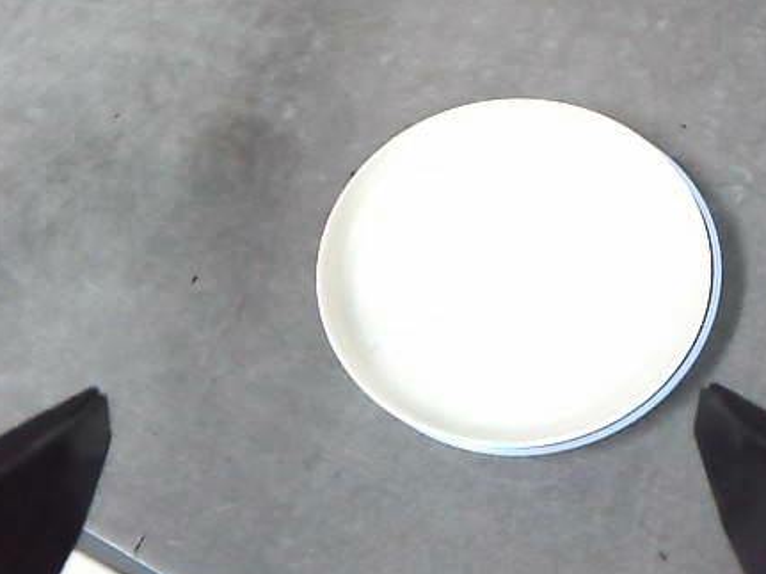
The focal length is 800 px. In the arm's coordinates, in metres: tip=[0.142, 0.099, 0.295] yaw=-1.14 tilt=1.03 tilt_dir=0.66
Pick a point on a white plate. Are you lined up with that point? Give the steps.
White plate: pixel (510, 267)
Where the gripper would land if lowered straight down: below the image
Error right in the image: about -0.034 m
Error up in the image: about 0.189 m
Image right, in the arm's axes = (cos(yaw), sin(yaw)) = (cos(-1.14), sin(-1.14)) = (0.418, -0.909)
Image up, in the arm's axes = (-sin(yaw), cos(yaw)) = (0.909, 0.418)
Move = error right * image right + error up * image up = -0.034 * (0.418, -0.909) + 0.189 * (0.909, 0.418) = (0.158, 0.110) m
Target = tip + move = (0.142, 0.099) + (0.158, 0.110) = (0.300, 0.209) m
Length of the move = sqrt(0.158^2 + 0.110^2) = 0.193 m
Lined up (within 0.02 m)? 0.193 >= 0.02, so no
